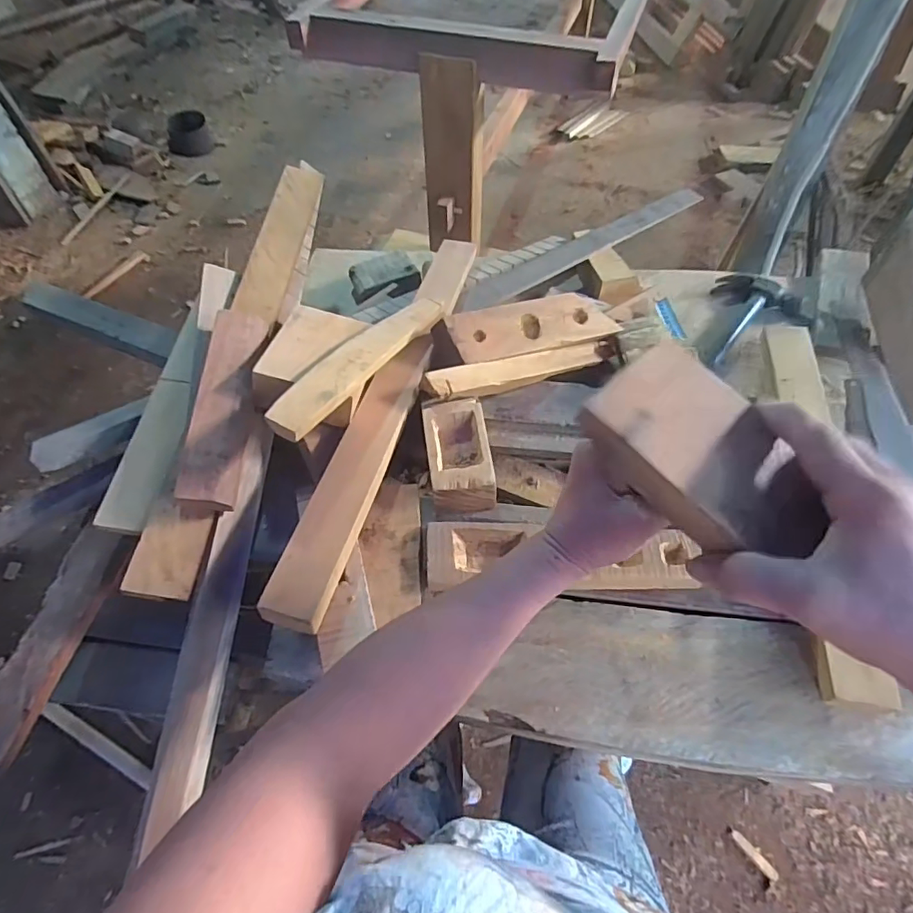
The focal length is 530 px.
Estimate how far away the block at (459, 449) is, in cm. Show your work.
Edge pixels: (453, 400), (467, 513)
Actual size ≈ 12.1 cm
Size in the image = √((467 - 453)² + (513 - 400)²) = 114 px
Depth = focal length × actual size / size in the image = 530 × 12.1 / 114 = 56.3 cm
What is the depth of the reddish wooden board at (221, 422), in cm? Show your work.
Edge pixels: (246, 313), (202, 508)
Actual size ≈ 20.3 cm
Size in the image = √((246 - 202)² + (508 - 313)²) = 200 px
Depth = focal length × actual size / size in the image = 530 × 20.3 / 200 = 53.8 cm
